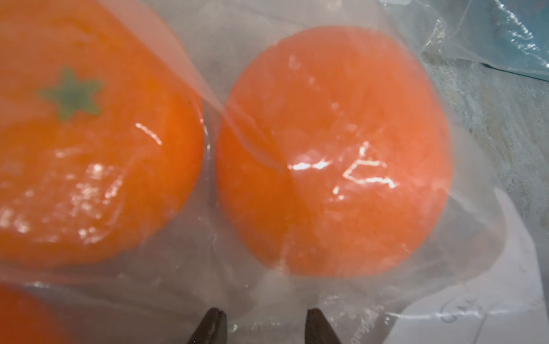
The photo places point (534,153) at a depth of 9.7 inches.
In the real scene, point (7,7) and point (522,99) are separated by 14.0 inches, point to point.
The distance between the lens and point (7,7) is 2.3 inches.
